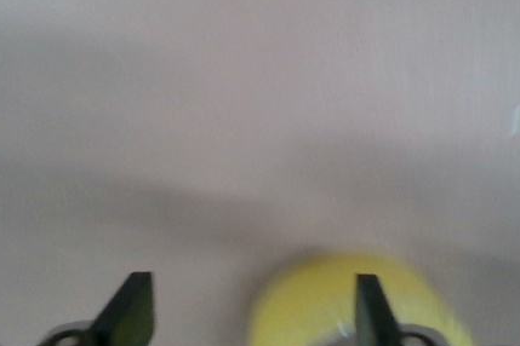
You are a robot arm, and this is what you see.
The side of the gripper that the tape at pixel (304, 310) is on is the right.
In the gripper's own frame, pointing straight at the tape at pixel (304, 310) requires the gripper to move down.
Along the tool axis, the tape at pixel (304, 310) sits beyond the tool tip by 2.2 in.
